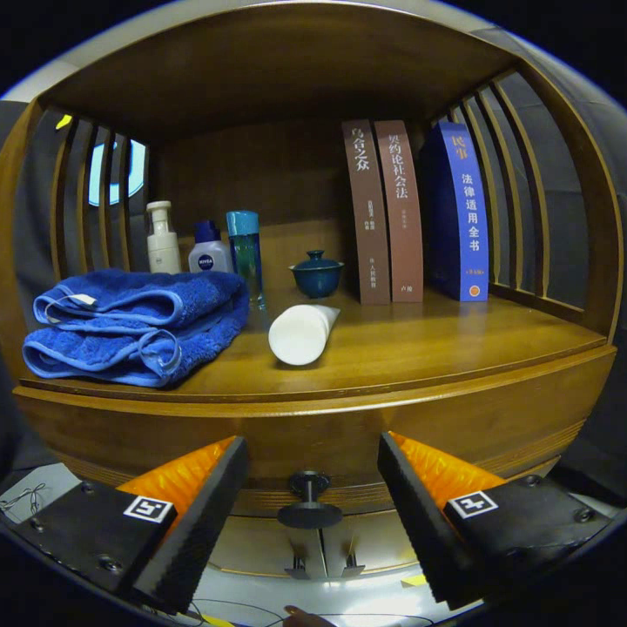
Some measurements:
<question>Which side edge of the image does the thicker blue book seen at <461, 213> fail to be nearer to than the white pump bottle seen at <162, 238>, right or left?</question>
<answer>left</answer>
<question>If an object at the centre and the folded blue towel seen at <134, 324> were listed from right to left, would the folded blue towel seen at <134, 324> be listed after or before the centre object?</question>
<answer>after</answer>
<question>In the camera image, which way should you move to go from the small dark lidded cup seen at <317, 273> toward the thicker blue book seen at <461, 213>, left or right?</question>
<answer>right</answer>
<question>Which side border of the image, right or left, has more space between it and the white pump bottle seen at <162, 238>?</question>
<answer>right</answer>
<question>If a torch held at the camera lights two identical objects, which ends up lit more strongly, the white tube seen at <301, 333> or the white pump bottle seen at <162, 238>?</question>
<answer>the white tube</answer>
